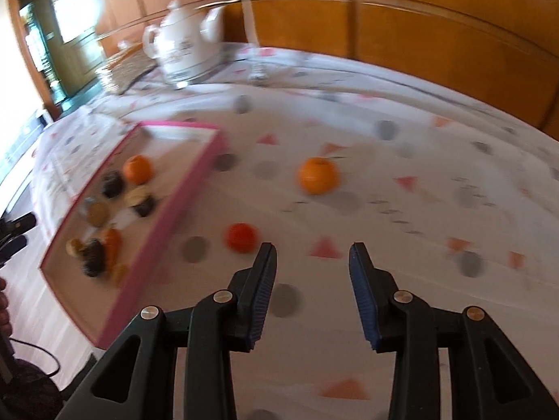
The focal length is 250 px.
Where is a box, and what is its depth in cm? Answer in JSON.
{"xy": [188, 183], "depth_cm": 25.5}
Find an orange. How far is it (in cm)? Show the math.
Position in the image: (318, 175)
Edges: (297, 179), (339, 172)
Size in pixels = √((339 - 297)² + (179 - 172)²) = 43 px
True size ≈ 4.5 cm
Depth = focal length × true size / size in pixels = 250 × 4.5 / 43 = 26.2 cm
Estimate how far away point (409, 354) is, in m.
0.051
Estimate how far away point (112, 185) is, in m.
0.263
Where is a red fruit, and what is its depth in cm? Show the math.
Position in the image: (240, 237)
Edges: (241, 222), (241, 253)
Size in pixels = 253 - 222 = 31 px
True size ≈ 2.9 cm
Depth = focal length × true size / size in pixels = 250 × 2.9 / 31 = 23.4 cm
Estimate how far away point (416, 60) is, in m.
0.374
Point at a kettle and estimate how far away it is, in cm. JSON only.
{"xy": [183, 41], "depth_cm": 40.4}
